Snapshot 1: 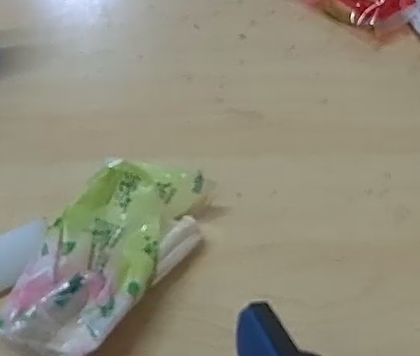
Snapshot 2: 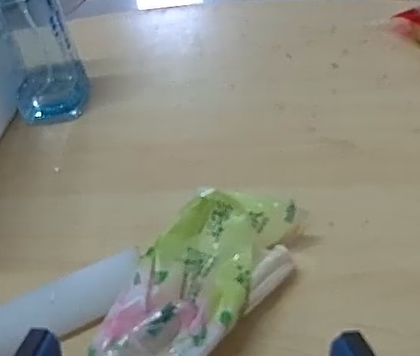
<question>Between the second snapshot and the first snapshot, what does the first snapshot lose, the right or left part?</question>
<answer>Left</answer>
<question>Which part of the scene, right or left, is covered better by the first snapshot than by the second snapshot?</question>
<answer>Right</answer>
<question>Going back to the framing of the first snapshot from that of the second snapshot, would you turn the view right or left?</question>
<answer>Right</answer>
